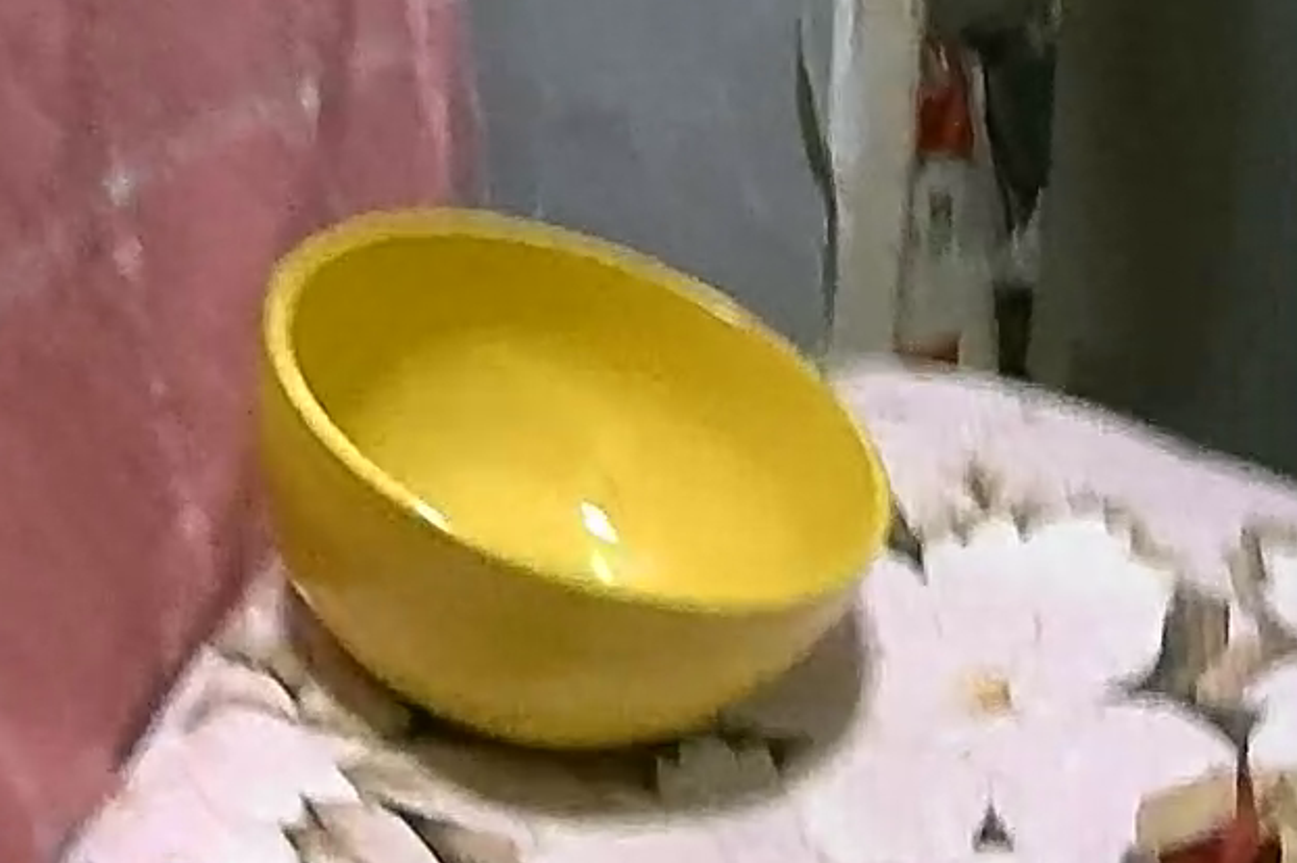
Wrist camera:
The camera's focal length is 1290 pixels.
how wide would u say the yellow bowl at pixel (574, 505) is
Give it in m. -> 0.116 metres
